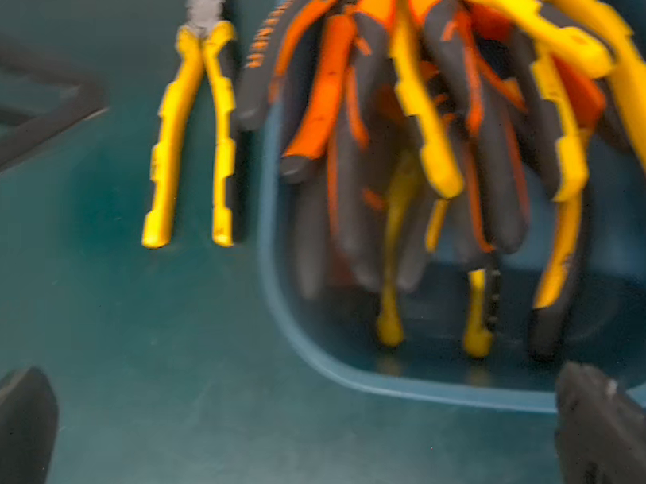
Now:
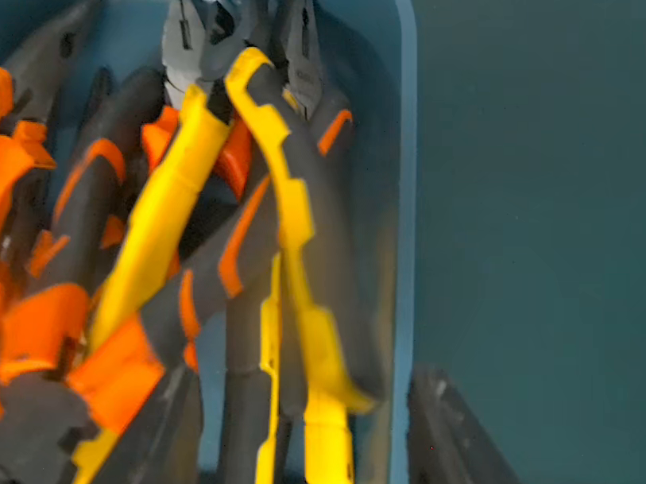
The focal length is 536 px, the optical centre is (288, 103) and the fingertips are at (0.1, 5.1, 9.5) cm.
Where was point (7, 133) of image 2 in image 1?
[339, 13]
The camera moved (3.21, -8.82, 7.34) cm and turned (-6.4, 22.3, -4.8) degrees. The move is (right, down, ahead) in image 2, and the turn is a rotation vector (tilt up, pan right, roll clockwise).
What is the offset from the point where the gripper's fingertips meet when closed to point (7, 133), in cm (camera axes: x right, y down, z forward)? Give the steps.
In image 1: (339, 13)
Lens distortion: small
Corrected for the turn = (339, 13) rotated by (6.4, -22.3, 4.8) degrees = (135, -60)
Shift in y = -60 - 133 = -193 px
Pixels from centre = -60 - 103 = -163 px
Depth = (focal length * move down - pixels from centre * move ahead) / shift = (536 * (-8.82) - (-163) * 7.34) / (-193) = (-4727.52 - (-1196.42)) / (-193) = -3531.1 / (-193) = 18.3 cm
Right of the camera = (x - centre x) * depth / focal length = (7 - 288) * 18.3 / 536 = -9.6 cm
Down from the camera = (y - centre y) * depth / focal length = (133 - 103) * 18.3 / 536 = 1.0 cm
From the fingertips = (right, down, depth) - fingertips = (-9.6, 1.0, 18.3) - (0.1, 5.1, 9.5) = (-9.7, -4.1, 8.8) cm
Between the fingers? no
